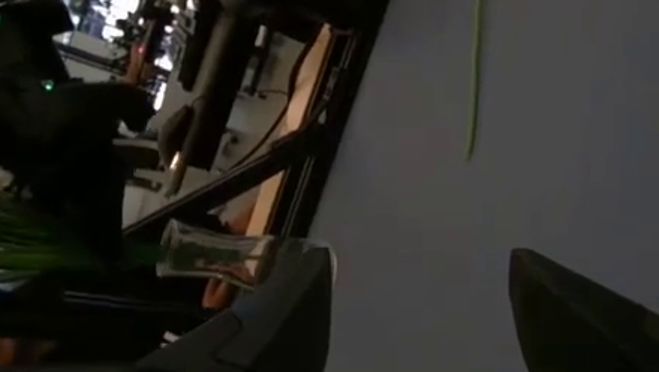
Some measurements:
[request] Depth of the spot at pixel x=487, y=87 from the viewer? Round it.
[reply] 32 cm.
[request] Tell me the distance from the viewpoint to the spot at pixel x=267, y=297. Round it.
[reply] 8 cm.
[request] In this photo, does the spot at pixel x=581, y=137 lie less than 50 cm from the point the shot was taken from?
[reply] Yes.
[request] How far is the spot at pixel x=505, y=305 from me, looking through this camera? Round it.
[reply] 26 cm.
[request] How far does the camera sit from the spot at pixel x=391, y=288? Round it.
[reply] 36 cm.
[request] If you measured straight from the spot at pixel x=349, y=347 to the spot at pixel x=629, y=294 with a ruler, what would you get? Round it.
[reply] 23 cm.
